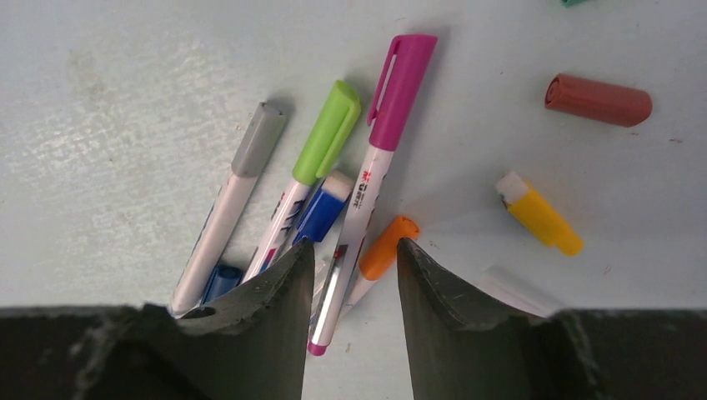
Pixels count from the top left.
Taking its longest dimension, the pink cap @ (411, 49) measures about 0.04 metres.
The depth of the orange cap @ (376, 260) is 0.16 metres.
